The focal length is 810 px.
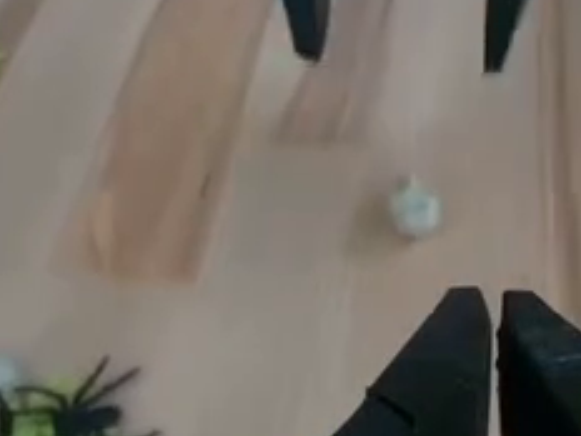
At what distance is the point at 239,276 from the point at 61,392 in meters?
0.05

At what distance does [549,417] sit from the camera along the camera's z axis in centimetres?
7.6

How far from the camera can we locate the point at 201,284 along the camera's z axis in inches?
8.88

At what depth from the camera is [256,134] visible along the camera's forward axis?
253 mm

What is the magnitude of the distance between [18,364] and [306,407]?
0.08 m

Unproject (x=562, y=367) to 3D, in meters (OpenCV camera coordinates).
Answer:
(0.027, 0.015, 0.079)

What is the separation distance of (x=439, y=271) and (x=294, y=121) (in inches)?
2.78

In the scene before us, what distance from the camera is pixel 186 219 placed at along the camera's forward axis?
240 mm

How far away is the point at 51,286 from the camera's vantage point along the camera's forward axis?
0.23 meters

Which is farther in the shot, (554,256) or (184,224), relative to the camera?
(184,224)

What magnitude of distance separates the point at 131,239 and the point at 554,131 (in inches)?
4.93

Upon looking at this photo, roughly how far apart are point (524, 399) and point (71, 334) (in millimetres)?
163

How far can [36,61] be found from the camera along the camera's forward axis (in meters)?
0.29

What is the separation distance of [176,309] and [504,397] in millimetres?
142

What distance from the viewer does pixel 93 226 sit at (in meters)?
0.24

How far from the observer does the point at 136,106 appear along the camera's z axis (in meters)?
0.27

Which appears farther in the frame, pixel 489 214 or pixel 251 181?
pixel 251 181

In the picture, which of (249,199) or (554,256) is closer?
(554,256)

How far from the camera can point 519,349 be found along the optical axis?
0.280 feet

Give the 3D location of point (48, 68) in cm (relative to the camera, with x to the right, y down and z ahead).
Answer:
(-7.9, -5.0, 28.9)

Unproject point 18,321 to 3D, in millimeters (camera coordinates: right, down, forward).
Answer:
(-70, 27, 231)
